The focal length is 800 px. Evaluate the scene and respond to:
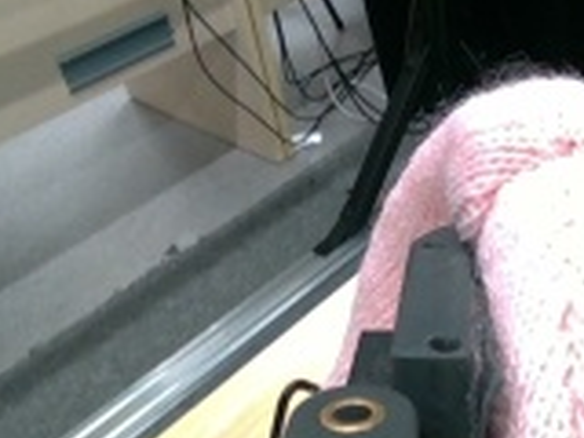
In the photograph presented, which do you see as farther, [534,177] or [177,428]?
[177,428]

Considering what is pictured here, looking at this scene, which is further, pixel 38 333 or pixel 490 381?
pixel 38 333

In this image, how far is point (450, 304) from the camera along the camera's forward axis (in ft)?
0.28

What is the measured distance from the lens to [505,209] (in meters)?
0.10

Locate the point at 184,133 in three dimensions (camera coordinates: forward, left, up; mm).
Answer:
(1932, 235, 196)

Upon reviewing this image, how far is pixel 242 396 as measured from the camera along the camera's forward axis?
1.581 feet

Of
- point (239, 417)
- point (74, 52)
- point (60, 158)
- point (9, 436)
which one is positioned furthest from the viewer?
point (60, 158)

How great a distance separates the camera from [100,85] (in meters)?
1.45

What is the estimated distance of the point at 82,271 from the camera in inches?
62.34

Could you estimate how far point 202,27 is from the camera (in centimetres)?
154.6

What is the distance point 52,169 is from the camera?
1.89m

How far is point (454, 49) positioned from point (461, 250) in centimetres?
136.8

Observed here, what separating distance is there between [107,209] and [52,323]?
1.046 feet

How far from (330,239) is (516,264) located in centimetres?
141.5

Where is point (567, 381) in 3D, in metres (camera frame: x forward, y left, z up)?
(0.080, -0.029, -0.017)

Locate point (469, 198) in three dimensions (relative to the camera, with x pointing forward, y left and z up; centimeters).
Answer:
(10.1, -2.3, 0.3)

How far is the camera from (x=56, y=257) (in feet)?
5.35

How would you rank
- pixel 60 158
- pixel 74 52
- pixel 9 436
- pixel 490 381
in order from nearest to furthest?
pixel 490 381 < pixel 9 436 < pixel 74 52 < pixel 60 158

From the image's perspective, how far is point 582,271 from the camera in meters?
0.09

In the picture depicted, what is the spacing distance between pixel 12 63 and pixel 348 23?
43.63 inches

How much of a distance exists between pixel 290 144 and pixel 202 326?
20.22 inches

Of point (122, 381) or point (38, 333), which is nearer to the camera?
point (122, 381)

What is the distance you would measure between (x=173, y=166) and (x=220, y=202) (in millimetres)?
194
